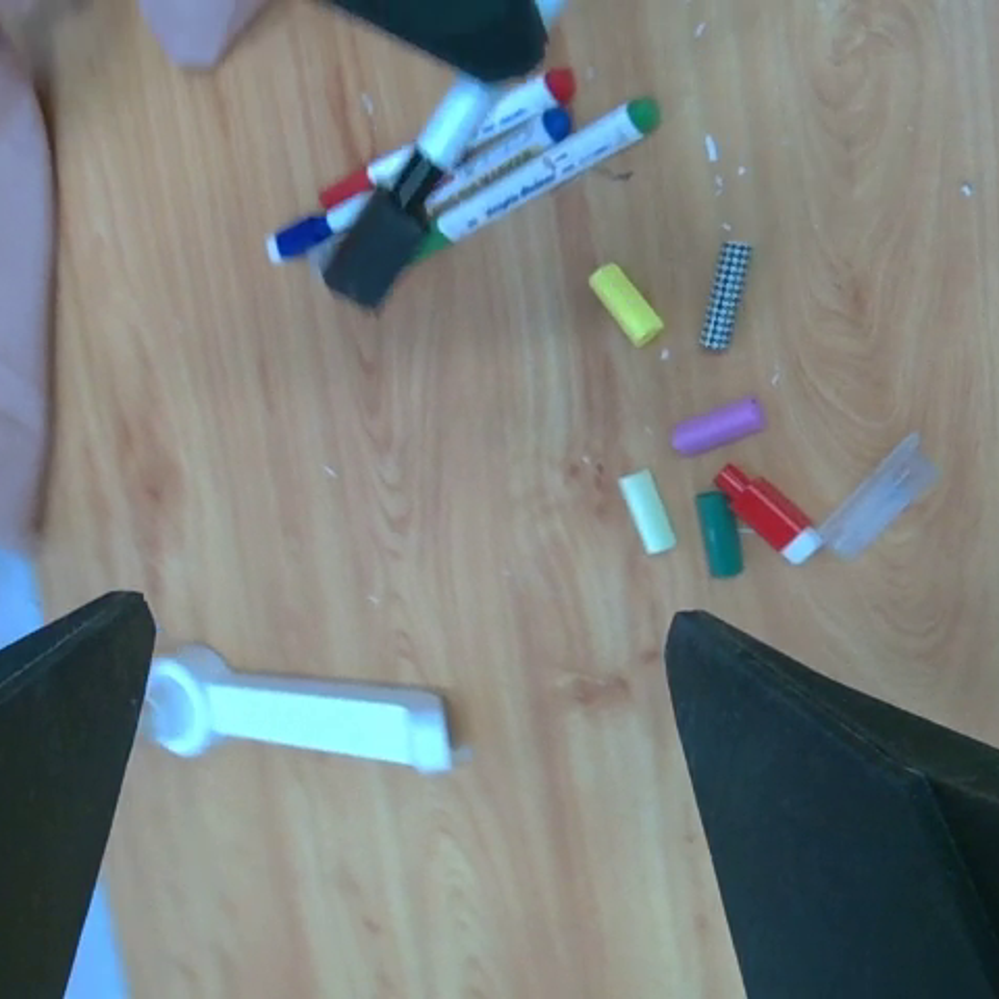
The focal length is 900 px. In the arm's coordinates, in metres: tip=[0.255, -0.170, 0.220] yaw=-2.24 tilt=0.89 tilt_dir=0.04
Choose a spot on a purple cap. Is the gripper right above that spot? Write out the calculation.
Purple cap: pixel (733, 421)
Where the gripper would land: (790, 457)
Offset right in the image ≈ -0.018 m
Offset up in the image ≈ 0.011 m
Image right, in the arm's axes = (cos(yaw), sin(yaw)) = (cos(-2.24), sin(-2.24)) = (-0.620, -0.784)
Image up, in the arm's axes = (-sin(yaw), cos(yaw)) = (0.784, -0.620)
Move = offset right · image right + offset up · image up = -0.018 · (-0.620, -0.784) + 0.011 · (0.784, -0.620) = (0.020, 0.007) m
Target = tip + move = (0.255, -0.170) + (0.020, 0.007) = (0.275, -0.163) m
Length of the move = √(0.020² + 0.007²) = 0.021 m
Lined up (within 0.02 m)? 0.021 ≥ 0.02, so no
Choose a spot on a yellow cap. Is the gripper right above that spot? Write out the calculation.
Yellow cap: pixel (623, 302)
Where the gripper would land: (790, 457)
Offset right in the image ≈ -0.060 m
Offset up in the image ≈ 0.050 m
Image right, in the arm's axes = (cos(yaw), sin(yaw)) = (cos(-2.24), sin(-2.24)) = (-0.620, -0.784)
Image up, in the arm's axes = (-sin(yaw), cos(yaw)) = (0.784, -0.620)
Move = offset right · image right + offset up · image up = -0.060 · (-0.620, -0.784) + 0.050 · (0.784, -0.620) = (0.076, 0.016) m
Target = tip + move = (0.255, -0.170) + (0.076, 0.016) = (0.331, -0.154) m
Length of the move = √(0.076² + 0.016²) = 0.078 m
Lined up (within 0.02 m)? 0.078 ≥ 0.02, so no
